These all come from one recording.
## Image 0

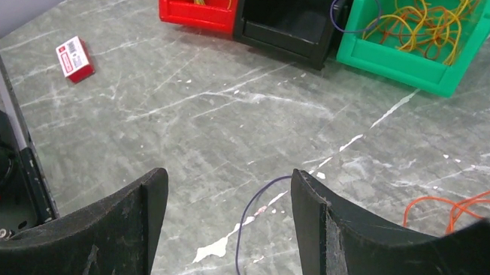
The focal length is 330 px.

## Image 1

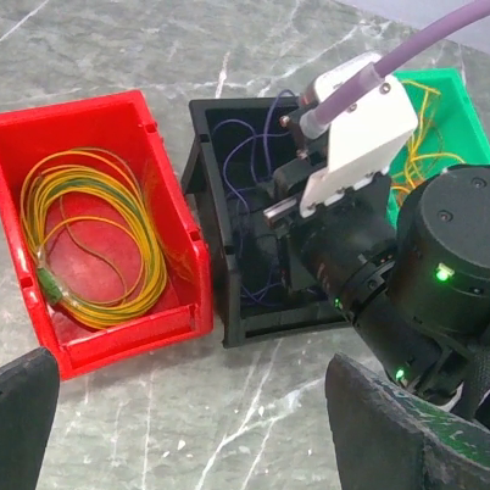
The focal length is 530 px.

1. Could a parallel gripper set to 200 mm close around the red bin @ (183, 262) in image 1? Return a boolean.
true
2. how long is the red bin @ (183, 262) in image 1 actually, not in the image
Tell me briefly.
Lengthwise, the red bin @ (183, 262) in image 1 comes in at around 183 mm.
